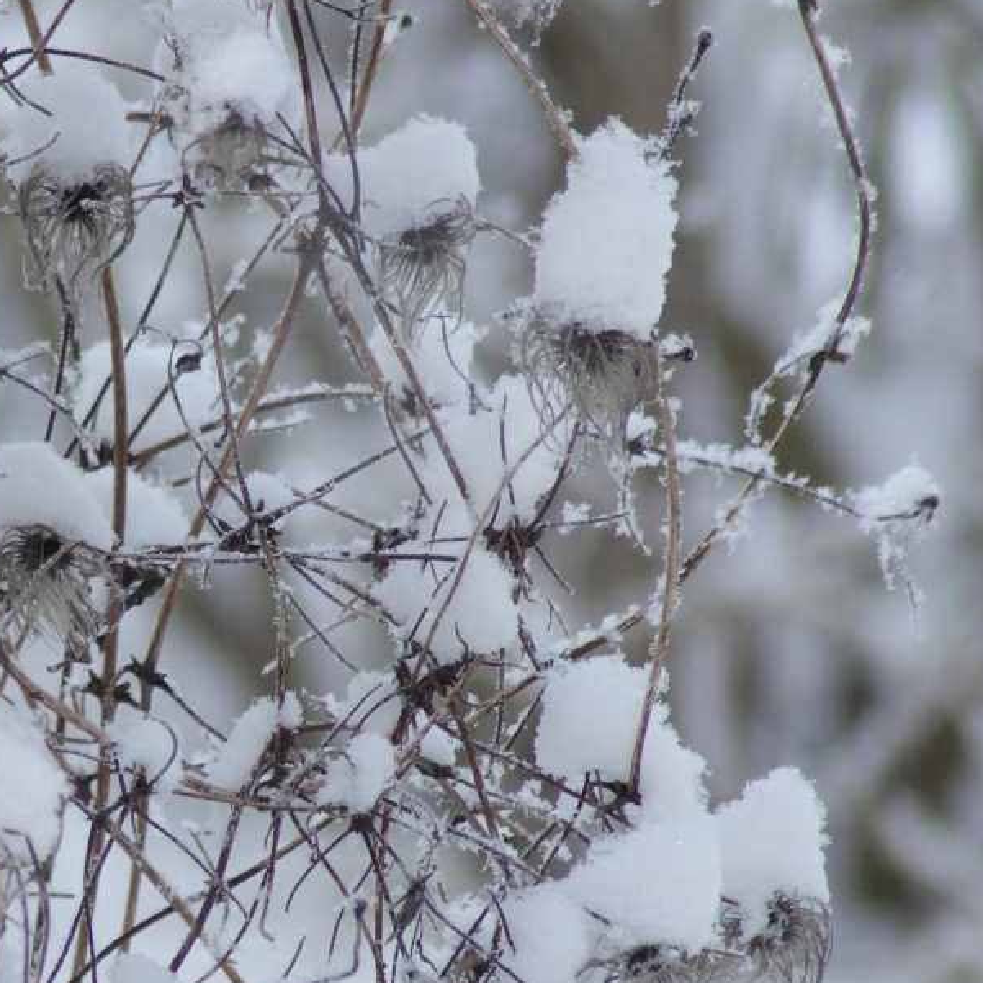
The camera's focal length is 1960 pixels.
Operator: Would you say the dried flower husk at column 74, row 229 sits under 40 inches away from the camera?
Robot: yes
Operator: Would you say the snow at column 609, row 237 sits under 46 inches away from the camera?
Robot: yes
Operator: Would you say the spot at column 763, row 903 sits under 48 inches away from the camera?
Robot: yes
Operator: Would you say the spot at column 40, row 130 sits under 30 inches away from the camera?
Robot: yes
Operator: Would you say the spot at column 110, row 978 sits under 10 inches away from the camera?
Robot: no
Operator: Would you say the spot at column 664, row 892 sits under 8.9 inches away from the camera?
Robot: no
